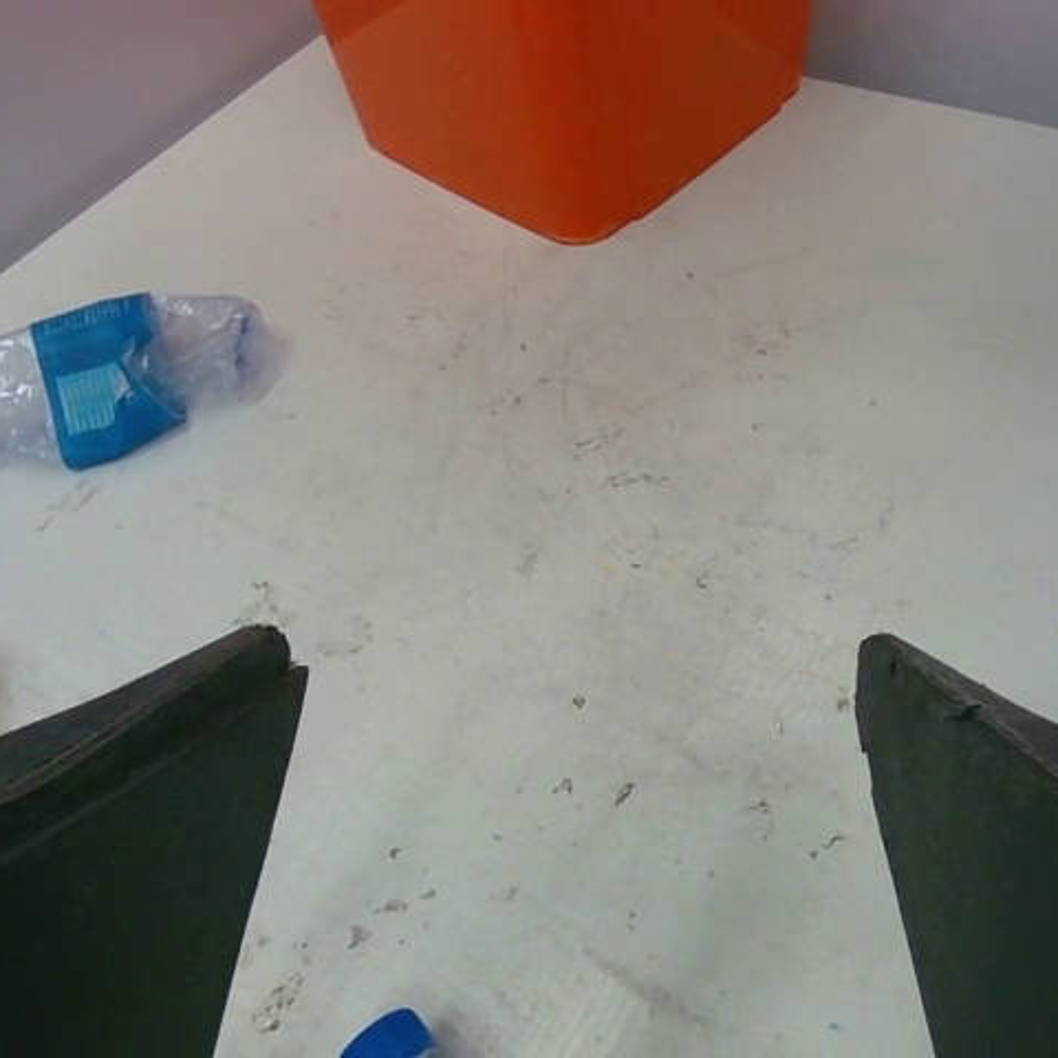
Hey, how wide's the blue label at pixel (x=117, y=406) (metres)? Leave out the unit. 0.063
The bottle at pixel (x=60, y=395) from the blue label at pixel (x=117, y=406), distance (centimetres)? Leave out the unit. 3.6
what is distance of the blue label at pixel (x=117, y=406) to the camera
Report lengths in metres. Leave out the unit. 0.502
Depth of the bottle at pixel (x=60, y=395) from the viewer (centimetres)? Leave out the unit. 50.8
